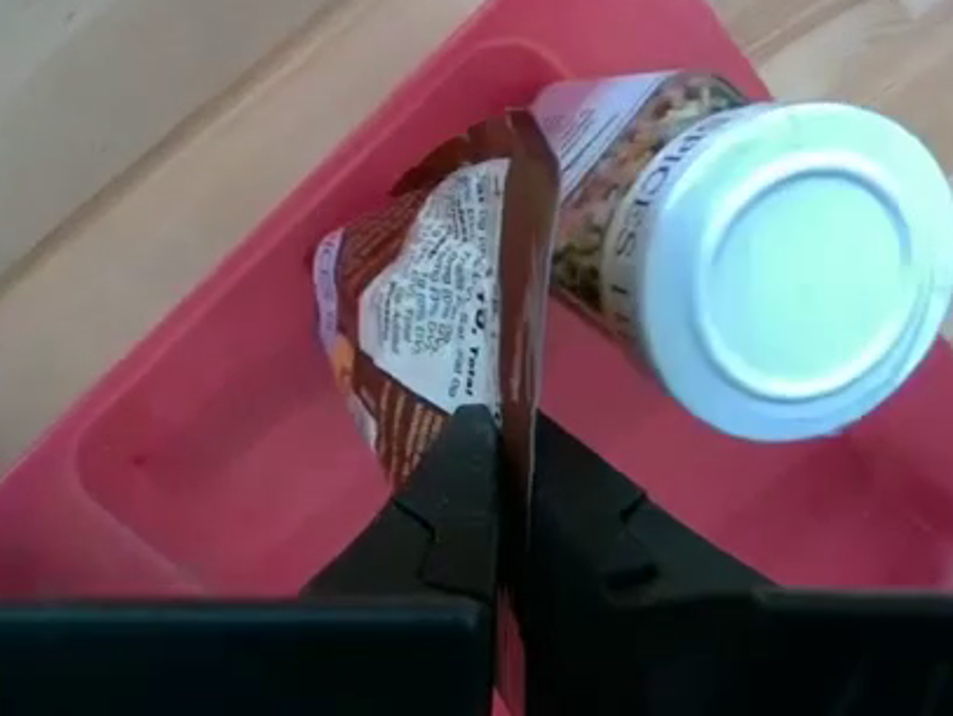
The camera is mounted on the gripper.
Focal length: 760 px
What gripper opening do I need for the white-lidded jar?
Looks like 4.2 centimetres.
Depth to the white-lidded jar, please.
About 9.3 centimetres.
If I drew a straight line from the white-lidded jar at (778, 268) to the pink bin at (200, 484), how long would it be?
16.4 centimetres or so.
How far back from the lens is the pink bin?
Approximately 20.8 centimetres.
